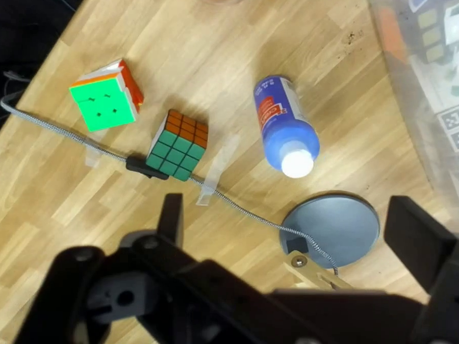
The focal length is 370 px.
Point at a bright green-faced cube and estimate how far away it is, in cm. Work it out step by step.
Location: (107, 108)
Edges: (80, 110), (130, 97)
Span in the image = sqrt((130 - 80)^2 + (110 - 97)^2) = 52 px
Real span: about 5.8 cm
Depth = focal length * real span / span in the image = 370 * 5.8 / 52 = 41.3 cm
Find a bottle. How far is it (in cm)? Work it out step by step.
Location: (291, 141)
Edges: (261, 131), (307, 122)
Span in the image = sqrt((307 - 261)^2 + (131 - 122)^2) = 47 px
Real span: about 4.4 cm
Depth = focal length * real span / span in the image = 370 * 4.4 / 47 = 34.6 cm
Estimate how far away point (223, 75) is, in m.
0.44
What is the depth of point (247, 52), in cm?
42.9
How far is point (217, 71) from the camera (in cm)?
44.1
